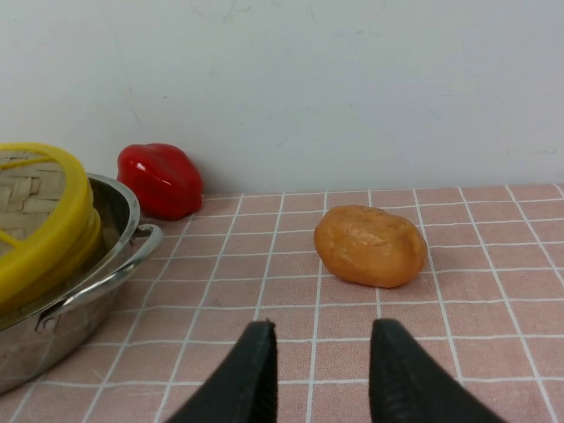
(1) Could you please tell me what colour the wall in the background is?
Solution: The wall is white.
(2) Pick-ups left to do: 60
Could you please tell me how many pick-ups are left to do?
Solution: There are 60 pick-ups left to do.
(3) Report the depth value at the red pepper at (158, 178). In mm, please. Return JSON.
Solution: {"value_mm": 513}
(4) distance the red pepper at (158, 178) and point (311, 119)
In mm, please. Return JSON.
Solution: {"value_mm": 161}
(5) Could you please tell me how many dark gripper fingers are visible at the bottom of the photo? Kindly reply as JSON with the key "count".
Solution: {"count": 2}
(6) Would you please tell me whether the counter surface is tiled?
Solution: Yes, the counter surface is tiled.
(7) Depth to point (547, 368), please. In mm, please. Return JSON.
Solution: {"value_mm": 320}
